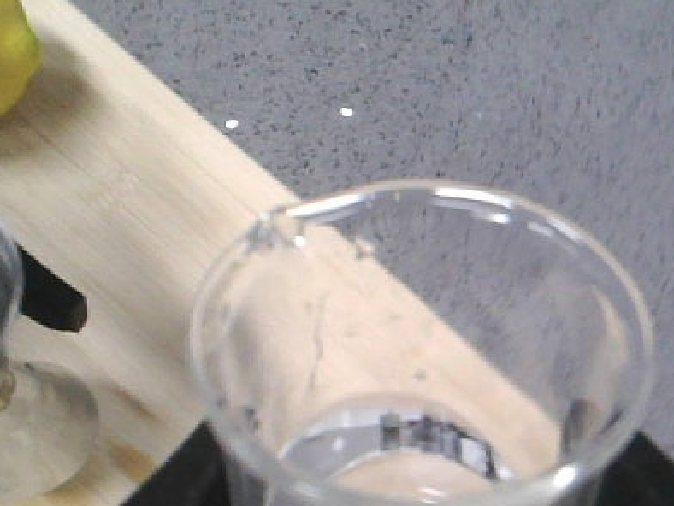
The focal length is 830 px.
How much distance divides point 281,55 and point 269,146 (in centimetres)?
4.6

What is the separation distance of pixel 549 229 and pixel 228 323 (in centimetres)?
4.9

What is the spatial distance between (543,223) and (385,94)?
0.919ft

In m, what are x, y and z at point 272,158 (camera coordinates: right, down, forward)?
(-0.027, -0.040, 0.357)

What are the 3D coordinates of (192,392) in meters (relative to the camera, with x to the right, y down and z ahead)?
(-0.050, 0.049, 0.301)

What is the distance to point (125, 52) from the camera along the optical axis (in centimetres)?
34.9

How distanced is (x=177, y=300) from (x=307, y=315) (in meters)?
0.227

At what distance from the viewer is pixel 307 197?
0.350m

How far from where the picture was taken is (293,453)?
98 mm

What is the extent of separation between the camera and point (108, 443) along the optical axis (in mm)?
293

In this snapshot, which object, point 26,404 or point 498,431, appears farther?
point 26,404

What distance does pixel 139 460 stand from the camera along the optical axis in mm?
292

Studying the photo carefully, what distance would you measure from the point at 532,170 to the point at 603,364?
28.3cm

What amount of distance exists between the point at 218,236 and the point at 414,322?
0.705 ft

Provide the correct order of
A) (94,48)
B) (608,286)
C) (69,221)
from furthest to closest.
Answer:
(94,48), (69,221), (608,286)

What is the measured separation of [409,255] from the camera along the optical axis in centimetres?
10.2

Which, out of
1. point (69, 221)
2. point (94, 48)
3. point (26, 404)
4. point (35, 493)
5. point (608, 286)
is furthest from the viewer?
point (94, 48)

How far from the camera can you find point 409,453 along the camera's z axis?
10.2 cm

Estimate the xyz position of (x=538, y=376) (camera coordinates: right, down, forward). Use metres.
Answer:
(0.026, 0.016, 0.109)

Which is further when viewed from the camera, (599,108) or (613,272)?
(599,108)

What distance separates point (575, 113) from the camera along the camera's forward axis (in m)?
0.379

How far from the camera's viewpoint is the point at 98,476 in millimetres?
289

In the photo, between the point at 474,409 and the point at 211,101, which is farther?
the point at 211,101
